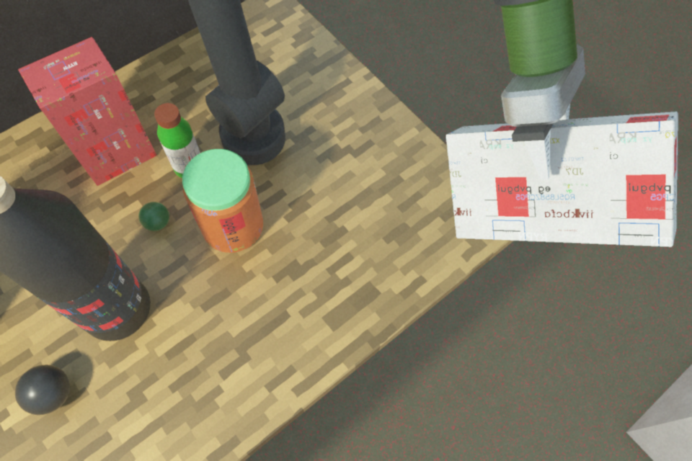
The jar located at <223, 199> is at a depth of 26.1 in.
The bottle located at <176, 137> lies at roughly 29.2 in from the camera.
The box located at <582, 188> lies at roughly 17.1 in from the camera.
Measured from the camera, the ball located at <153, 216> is 29.9 in away.
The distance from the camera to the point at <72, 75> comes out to 26.6 in.
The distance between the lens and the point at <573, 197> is 17.4 in.
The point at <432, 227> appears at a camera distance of 31.7 in.
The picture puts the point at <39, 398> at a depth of 25.4 in.
